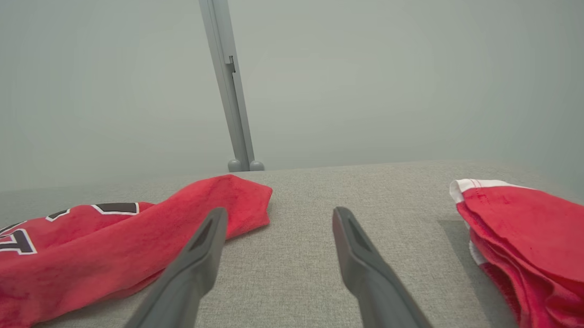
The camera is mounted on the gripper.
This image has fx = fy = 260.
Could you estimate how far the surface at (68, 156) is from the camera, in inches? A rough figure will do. Approximately 30 in.
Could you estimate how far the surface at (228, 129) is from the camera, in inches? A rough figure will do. Approximately 28 in.
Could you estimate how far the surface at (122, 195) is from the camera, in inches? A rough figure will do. Approximately 15 in.
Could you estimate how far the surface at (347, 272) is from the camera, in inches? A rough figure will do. Approximately 3 in.
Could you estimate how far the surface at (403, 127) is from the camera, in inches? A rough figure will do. Approximately 26 in.
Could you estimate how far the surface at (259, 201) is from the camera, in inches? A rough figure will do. Approximately 11 in.
